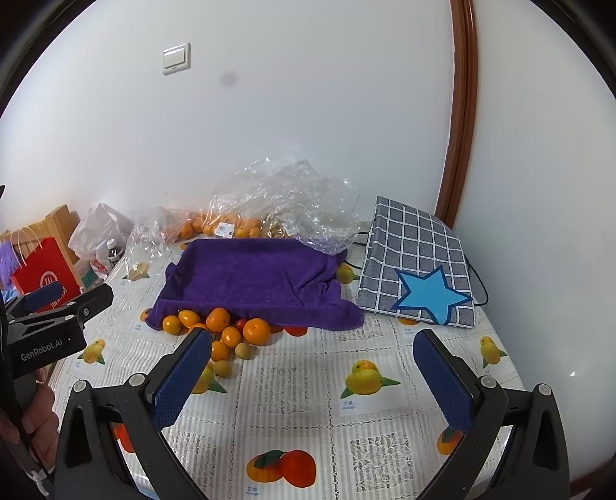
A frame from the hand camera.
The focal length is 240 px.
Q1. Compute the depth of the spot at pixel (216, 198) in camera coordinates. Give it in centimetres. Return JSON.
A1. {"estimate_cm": 60.1}

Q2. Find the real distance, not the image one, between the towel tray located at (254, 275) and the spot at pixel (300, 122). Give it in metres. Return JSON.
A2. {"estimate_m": 0.410}

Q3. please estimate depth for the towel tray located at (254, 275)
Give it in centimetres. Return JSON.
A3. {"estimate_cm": 48.0}

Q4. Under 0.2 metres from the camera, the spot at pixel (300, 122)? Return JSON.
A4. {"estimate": false}

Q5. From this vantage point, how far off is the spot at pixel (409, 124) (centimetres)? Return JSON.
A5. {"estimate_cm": 54.4}

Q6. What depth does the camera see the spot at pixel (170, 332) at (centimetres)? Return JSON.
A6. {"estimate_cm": 34.2}

